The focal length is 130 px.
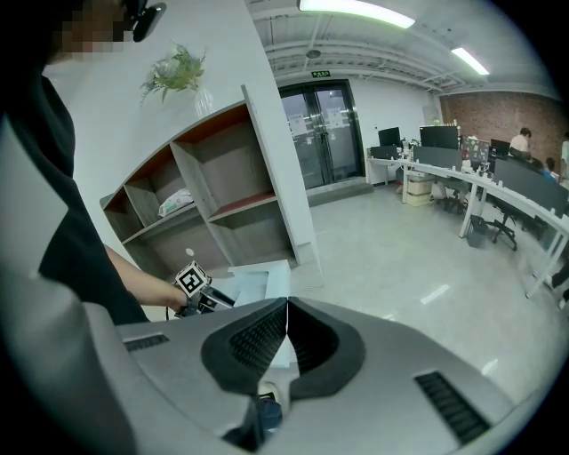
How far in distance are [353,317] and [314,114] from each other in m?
3.459

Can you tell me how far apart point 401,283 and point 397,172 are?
2.520 m

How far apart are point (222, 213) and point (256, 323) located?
39.6cm

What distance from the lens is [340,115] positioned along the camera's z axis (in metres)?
2.331

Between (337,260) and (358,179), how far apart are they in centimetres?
247.5

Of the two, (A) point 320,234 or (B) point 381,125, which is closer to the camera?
(A) point 320,234

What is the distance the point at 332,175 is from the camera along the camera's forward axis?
3010 mm

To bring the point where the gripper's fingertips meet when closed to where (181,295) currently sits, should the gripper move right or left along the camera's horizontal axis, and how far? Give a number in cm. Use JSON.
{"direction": "left", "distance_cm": 27.3}

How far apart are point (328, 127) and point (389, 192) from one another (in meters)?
1.990

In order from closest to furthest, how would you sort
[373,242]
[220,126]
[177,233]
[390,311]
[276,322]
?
[276,322] < [220,126] < [177,233] < [390,311] < [373,242]

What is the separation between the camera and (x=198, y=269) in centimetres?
33.6

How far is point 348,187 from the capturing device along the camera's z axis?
3.040m

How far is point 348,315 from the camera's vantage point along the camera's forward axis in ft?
0.221

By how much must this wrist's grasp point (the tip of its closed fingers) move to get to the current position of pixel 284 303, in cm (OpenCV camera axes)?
(0.6, 0.4, -1.0)

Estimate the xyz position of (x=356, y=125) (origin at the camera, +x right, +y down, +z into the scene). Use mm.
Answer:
(1589, -2366, 2386)

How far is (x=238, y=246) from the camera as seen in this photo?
59.0 centimetres

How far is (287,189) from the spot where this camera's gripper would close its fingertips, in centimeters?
44.6

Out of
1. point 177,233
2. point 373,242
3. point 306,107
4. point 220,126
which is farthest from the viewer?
point 306,107

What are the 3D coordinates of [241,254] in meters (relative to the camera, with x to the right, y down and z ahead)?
(-0.211, 0.115, 0.600)

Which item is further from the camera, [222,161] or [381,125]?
[381,125]

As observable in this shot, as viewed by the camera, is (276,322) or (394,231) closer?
(276,322)

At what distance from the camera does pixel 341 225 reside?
205.5cm

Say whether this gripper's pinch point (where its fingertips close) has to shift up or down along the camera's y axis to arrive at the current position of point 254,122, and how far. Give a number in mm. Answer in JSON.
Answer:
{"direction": "up", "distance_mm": 327}

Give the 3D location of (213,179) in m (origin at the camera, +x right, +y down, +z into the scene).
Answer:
(-0.279, -0.195, 0.458)

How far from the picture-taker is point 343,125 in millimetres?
2437

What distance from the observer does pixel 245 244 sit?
24.02 inches

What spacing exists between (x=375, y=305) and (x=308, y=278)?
91.9 cm
